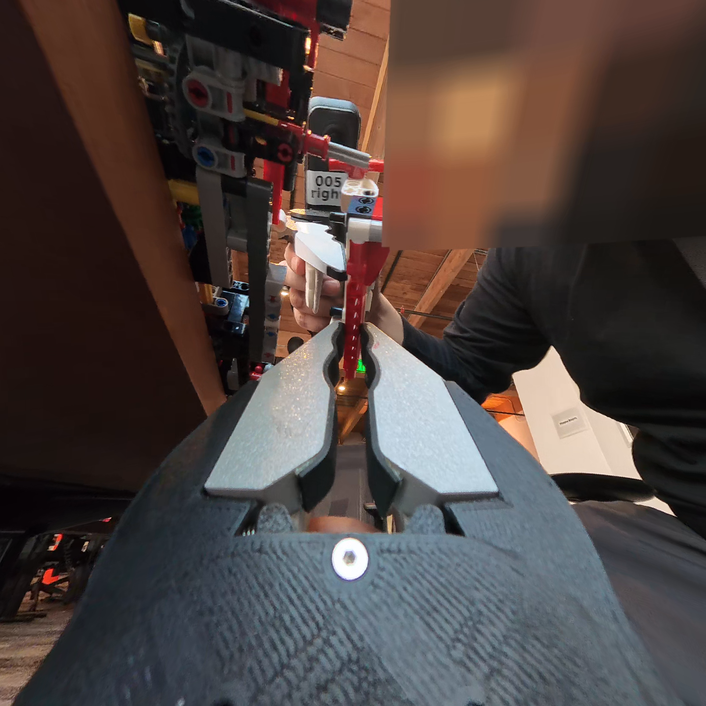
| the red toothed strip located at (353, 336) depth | 139 mm |
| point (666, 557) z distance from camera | 227 mm |
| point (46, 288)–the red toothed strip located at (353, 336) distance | 106 mm |
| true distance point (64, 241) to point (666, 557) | 395 mm |
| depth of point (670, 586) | 212 mm |
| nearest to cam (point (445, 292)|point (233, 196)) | point (233, 196) |
